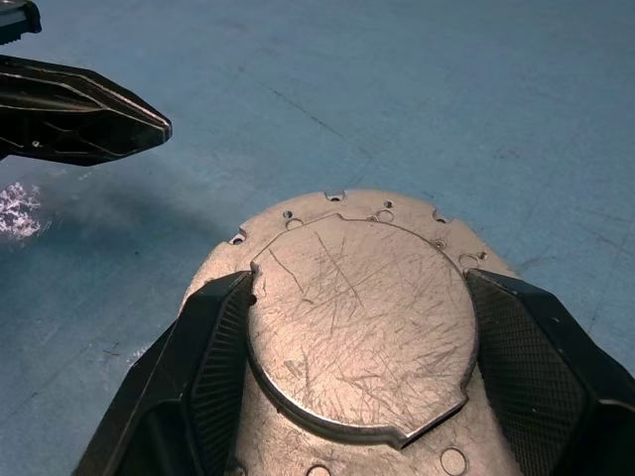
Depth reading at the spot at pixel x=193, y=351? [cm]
6.8
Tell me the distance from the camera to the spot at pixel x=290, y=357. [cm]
9.0
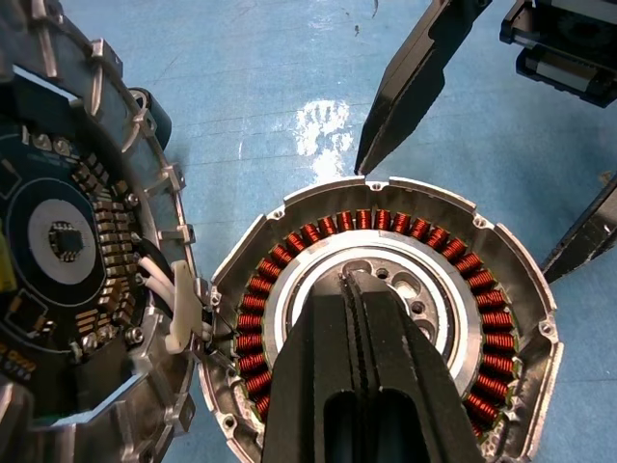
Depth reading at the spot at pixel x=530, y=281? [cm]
10.2
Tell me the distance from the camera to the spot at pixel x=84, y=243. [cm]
8.4
